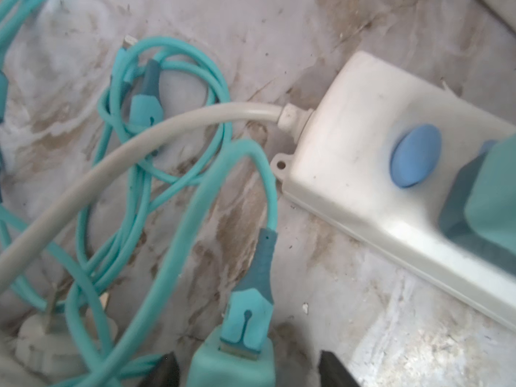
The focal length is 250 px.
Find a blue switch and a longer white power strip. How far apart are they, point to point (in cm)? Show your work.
Blue switch: pixel (417, 151), depth ≈ 8.1 cm
Longer white power strip: pixel (334, 177), depth ≈ 8.6 cm
Offset in the image plane ≈ 2.6 cm
Depth offset = 8.6 − 8.1 = 0.5 cm
Distance = √(offset in the image plane² + depth offset²) = √(2.6² + 0.5²) = 2.6 cm
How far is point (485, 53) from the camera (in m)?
0.110
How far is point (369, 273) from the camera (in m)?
0.105
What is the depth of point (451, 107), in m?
0.084
